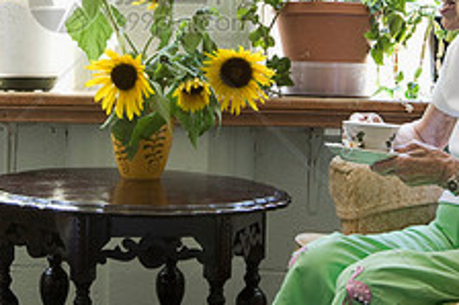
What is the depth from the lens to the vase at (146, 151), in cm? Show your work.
Edges: (111, 143), (172, 143)
Actual size parallel to the image plane ~ 13.5 cm
Size in the image = 172 - 111 = 61 px
Focal length ~ 1110 px
Depth = focal length * actual size / size in the image = 1110 * 13.5 / 61 = 245.7 cm
